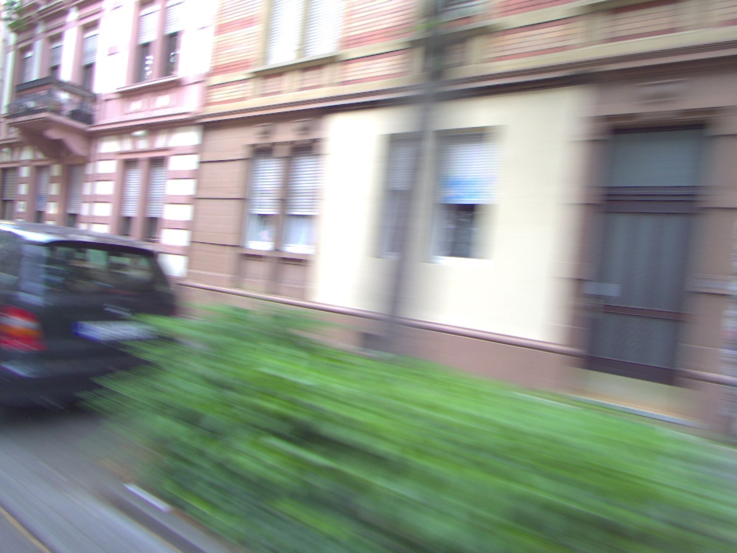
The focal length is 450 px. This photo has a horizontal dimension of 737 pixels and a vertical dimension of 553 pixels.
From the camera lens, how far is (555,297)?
5670mm

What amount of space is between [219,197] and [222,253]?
113 cm

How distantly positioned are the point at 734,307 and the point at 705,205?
3.80 ft

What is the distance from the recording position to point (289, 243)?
874 centimetres

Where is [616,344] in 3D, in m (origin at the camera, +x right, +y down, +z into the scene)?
(3.06, 0.80, 5.39)

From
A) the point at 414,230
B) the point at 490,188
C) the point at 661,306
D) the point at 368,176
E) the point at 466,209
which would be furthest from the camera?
the point at 368,176

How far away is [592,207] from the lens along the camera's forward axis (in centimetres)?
565

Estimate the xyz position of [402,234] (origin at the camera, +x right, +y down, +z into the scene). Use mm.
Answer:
(205, -239, 2699)

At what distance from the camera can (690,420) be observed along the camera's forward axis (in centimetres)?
483

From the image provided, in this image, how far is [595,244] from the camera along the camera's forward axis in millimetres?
5612

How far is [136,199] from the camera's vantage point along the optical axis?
443 inches

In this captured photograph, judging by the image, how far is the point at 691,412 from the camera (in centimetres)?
484

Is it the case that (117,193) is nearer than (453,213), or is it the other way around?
(453,213)

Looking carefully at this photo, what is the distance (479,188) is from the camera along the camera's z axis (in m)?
6.54

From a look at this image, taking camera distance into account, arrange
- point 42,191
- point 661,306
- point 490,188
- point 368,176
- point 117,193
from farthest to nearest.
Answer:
1. point 42,191
2. point 117,193
3. point 368,176
4. point 490,188
5. point 661,306

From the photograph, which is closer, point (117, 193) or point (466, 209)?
point (466, 209)

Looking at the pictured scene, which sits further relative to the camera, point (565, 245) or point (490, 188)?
point (490, 188)

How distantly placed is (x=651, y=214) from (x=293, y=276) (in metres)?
5.74

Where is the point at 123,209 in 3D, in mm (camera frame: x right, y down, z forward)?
(-6124, -1596, 11878)

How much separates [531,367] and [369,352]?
2629 millimetres

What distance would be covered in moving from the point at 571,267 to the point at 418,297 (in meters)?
3.57

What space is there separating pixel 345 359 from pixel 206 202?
4.95m

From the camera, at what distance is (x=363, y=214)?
24.4 feet
